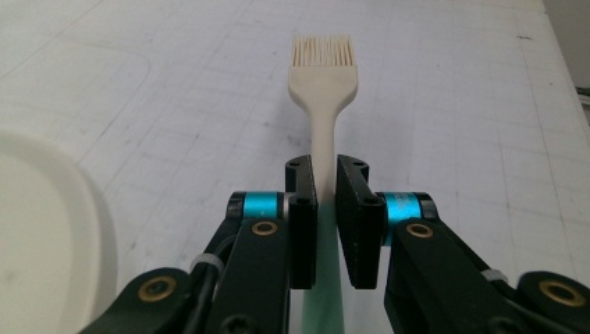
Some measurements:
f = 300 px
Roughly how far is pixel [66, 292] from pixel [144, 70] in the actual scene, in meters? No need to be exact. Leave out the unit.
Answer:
0.15
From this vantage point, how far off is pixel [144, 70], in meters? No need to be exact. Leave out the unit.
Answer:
0.21
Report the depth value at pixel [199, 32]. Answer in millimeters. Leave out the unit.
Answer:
239
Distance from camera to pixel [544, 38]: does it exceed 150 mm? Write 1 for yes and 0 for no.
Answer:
1
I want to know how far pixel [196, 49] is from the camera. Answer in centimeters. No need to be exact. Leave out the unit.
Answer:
23
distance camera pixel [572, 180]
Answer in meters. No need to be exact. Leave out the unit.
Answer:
0.16
